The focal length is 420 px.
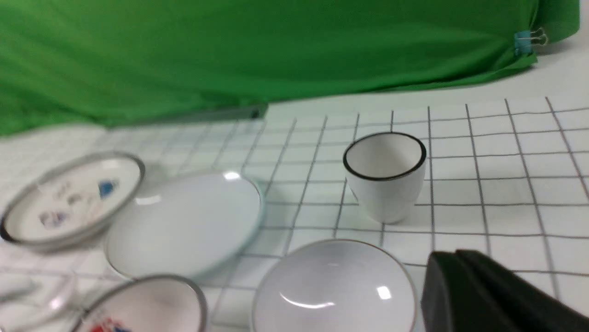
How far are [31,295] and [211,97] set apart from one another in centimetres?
39.2

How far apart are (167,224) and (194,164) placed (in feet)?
0.441

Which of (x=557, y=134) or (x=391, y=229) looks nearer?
(x=391, y=229)

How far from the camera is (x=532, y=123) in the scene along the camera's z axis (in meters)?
0.504

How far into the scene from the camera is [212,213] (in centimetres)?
50.3

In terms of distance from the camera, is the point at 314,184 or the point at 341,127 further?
the point at 341,127

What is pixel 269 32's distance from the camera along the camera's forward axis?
2.065 ft

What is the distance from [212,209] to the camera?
0.509 m

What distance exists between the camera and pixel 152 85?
2.364 ft

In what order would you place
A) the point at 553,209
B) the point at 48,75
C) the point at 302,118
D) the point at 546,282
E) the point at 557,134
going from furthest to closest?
the point at 48,75 > the point at 302,118 > the point at 557,134 > the point at 553,209 > the point at 546,282

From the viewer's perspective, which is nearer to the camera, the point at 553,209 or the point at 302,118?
the point at 553,209

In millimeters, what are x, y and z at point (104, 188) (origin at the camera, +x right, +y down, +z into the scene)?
(-286, 21, 604)

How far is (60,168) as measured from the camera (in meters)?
0.642

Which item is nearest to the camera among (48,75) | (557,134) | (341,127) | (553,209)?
(553,209)

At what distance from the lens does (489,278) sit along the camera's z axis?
0.094 metres

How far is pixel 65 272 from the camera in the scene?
488 mm

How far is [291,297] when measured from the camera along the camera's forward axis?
386 millimetres

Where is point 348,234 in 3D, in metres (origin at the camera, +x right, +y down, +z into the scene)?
(0.047, 0.063, 0.435)

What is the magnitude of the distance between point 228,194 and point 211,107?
0.853 feet

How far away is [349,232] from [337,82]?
30.3 cm

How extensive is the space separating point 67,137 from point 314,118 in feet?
1.608

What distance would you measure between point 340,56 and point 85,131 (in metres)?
0.505

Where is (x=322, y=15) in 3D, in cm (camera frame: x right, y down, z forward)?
(2.8, -22.7, 60.3)
